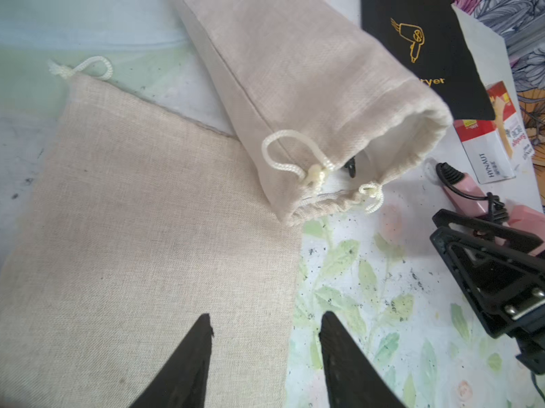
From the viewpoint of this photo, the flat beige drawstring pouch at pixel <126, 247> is 0.168 m away.
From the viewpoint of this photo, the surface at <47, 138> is 0.159 m away.
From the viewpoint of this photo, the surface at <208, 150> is 0.199 m away.
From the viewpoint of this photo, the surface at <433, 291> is 0.303 m away.
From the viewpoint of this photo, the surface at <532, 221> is 0.376 m away.
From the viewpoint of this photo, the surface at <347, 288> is 0.247 m away.
